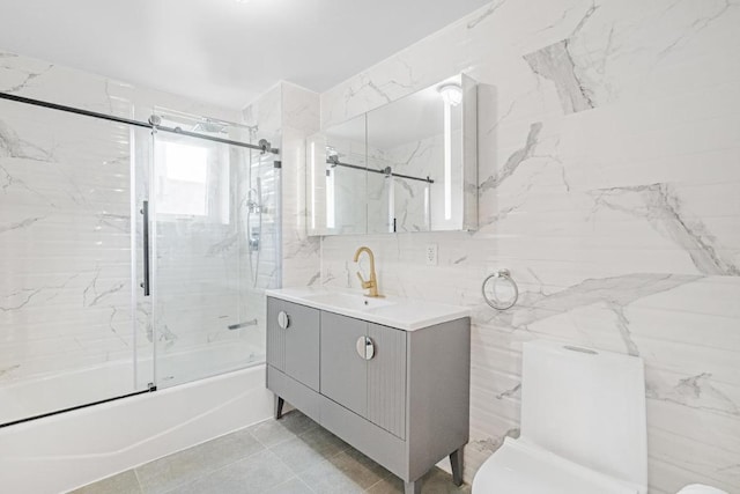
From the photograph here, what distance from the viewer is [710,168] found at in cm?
112

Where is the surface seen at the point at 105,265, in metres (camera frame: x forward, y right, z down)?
(2.55, -1.91, 0.13)

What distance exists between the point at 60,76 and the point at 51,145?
469mm

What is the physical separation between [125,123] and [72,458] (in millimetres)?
1792

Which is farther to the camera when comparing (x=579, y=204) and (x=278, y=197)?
(x=278, y=197)

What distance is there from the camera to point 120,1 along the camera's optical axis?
1706 millimetres

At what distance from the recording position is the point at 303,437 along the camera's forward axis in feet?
7.07

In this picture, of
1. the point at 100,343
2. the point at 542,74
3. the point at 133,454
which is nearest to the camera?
the point at 542,74

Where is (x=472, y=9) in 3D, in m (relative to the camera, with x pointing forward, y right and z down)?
(1.74, 0.51, -1.17)

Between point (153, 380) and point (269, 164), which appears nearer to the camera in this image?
point (153, 380)

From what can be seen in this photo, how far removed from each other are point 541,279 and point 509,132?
68 centimetres

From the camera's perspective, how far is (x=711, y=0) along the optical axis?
1.12 metres

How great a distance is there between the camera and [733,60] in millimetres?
1085

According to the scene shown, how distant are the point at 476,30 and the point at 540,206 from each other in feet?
3.13

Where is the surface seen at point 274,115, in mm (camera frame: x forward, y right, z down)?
(2656, -721, -996)

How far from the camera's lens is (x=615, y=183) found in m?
1.31

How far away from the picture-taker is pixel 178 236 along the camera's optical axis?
2283 millimetres

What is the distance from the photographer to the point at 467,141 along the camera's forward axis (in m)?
1.68

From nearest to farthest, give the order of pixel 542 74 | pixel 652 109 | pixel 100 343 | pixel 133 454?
1. pixel 652 109
2. pixel 542 74
3. pixel 133 454
4. pixel 100 343

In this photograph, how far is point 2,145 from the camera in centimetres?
219

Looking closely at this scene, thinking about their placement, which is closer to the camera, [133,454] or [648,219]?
[648,219]

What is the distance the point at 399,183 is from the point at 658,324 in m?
1.33

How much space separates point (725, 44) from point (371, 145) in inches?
60.9
